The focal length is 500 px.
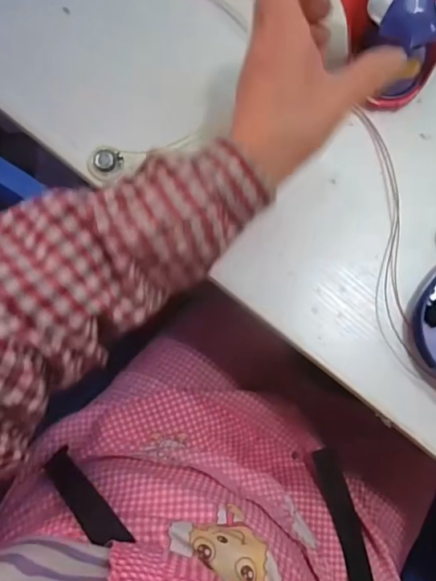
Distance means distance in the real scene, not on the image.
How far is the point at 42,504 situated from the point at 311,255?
1.045 feet

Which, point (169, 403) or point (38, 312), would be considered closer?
point (38, 312)

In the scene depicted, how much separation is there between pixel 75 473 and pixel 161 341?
0.17m

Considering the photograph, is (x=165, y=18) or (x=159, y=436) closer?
(x=165, y=18)

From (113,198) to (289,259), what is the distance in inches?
5.93

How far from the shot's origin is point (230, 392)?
53.8 cm

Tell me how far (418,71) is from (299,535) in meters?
0.42

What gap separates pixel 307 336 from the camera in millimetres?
375

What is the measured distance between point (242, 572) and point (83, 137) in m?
0.34

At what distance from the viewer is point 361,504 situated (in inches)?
19.88

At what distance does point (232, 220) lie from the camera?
11.53 inches

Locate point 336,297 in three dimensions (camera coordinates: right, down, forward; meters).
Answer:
(0.092, 0.006, 0.380)

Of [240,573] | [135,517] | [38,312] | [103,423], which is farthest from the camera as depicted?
[103,423]

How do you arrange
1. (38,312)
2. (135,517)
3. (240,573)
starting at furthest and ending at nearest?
(135,517) → (240,573) → (38,312)

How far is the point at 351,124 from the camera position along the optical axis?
0.39 metres

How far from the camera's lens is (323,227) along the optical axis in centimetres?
38.9

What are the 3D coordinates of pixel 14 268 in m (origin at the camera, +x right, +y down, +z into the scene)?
(-0.102, -0.011, 0.265)

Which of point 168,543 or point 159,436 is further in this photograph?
point 159,436

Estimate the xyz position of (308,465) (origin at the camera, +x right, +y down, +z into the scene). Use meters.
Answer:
(0.099, 0.192, 0.535)

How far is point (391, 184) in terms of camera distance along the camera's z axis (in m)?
0.39

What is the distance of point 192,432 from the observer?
50.8 centimetres

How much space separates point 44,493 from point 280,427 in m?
0.24

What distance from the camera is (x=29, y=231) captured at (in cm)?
28.1
